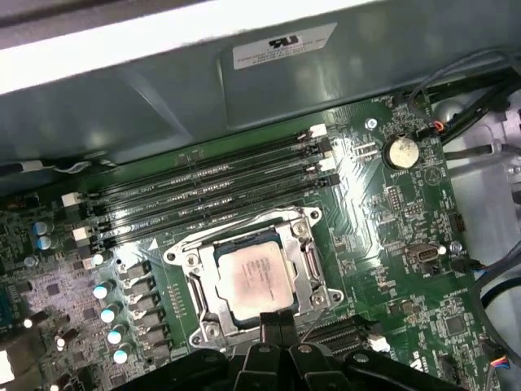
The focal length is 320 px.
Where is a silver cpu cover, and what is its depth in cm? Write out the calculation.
Location: (250, 266)
Edge pixels: (191, 296), (317, 257)
Apparent size = √((317 - 191)² + (296 - 257)²) = 132 px
Actual size ≈ 8.2 cm
Distance = focal length · actual size / apparent size = 320 · 8.2 / 132 = 19.9 cm
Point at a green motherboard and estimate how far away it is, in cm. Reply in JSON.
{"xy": [387, 234], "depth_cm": 21.3}
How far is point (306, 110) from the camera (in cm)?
19.9
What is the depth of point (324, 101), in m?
0.19
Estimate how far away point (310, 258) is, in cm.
20.2
